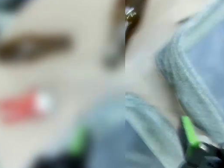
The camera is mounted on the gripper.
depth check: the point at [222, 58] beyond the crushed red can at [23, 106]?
No.

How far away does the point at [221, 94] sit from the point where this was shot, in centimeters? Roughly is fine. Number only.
23

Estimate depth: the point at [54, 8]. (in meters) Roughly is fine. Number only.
0.32

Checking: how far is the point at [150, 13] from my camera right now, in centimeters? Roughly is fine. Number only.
28

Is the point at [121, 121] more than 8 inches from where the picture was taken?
Yes.

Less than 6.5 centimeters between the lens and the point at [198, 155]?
No.

